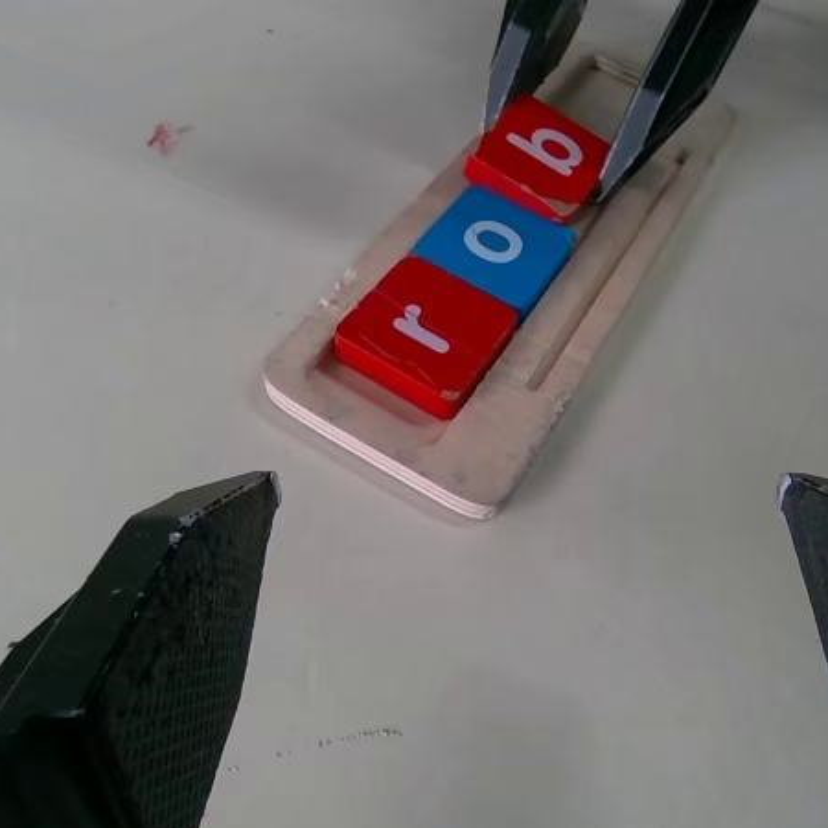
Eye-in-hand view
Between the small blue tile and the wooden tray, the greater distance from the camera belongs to the small blue tile.
